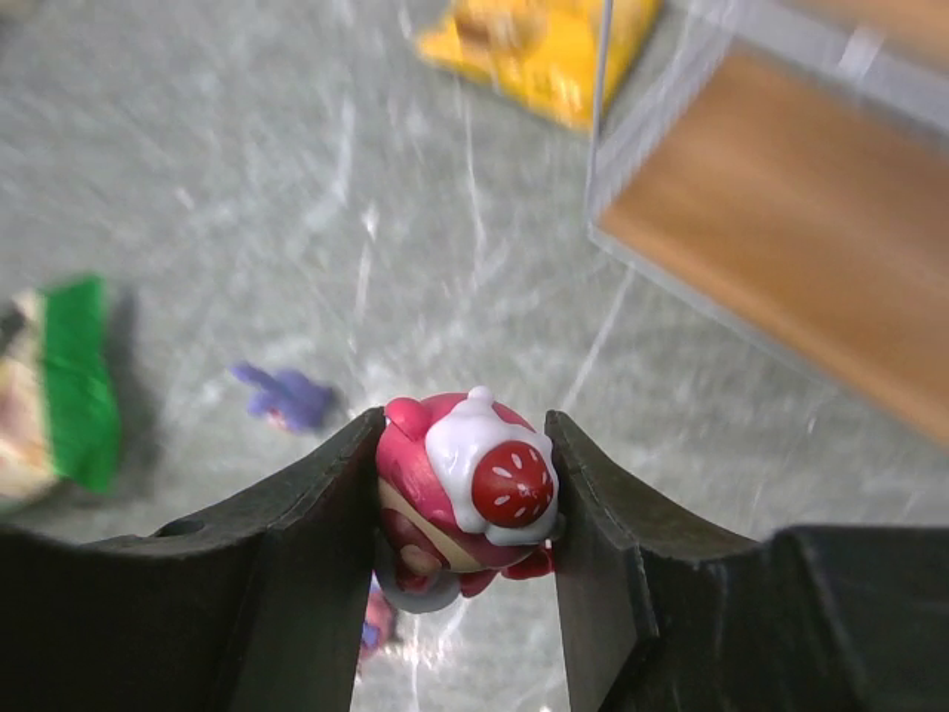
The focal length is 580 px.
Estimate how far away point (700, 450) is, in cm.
40.3
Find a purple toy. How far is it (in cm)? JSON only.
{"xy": [288, 399], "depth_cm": 40.3}
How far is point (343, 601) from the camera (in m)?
0.104
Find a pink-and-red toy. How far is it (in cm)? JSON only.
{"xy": [469, 485], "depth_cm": 10.9}
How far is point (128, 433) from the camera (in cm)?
46.9
